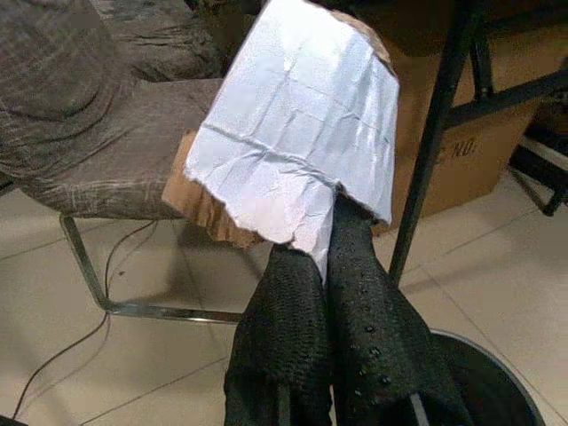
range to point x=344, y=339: 2.4 inches
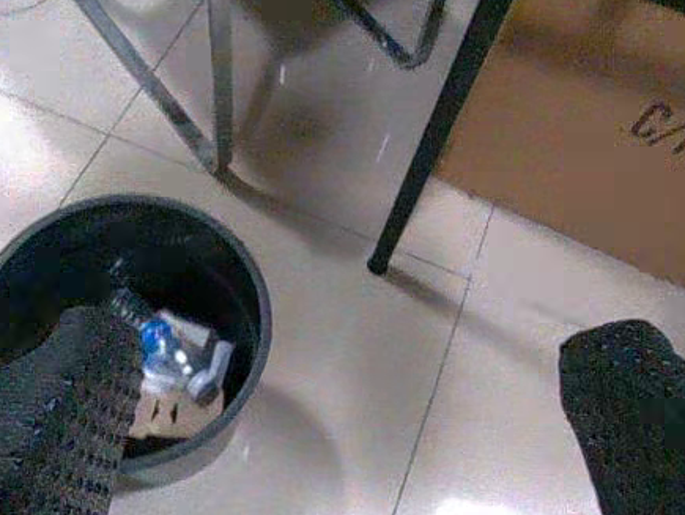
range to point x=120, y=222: 22.2 inches
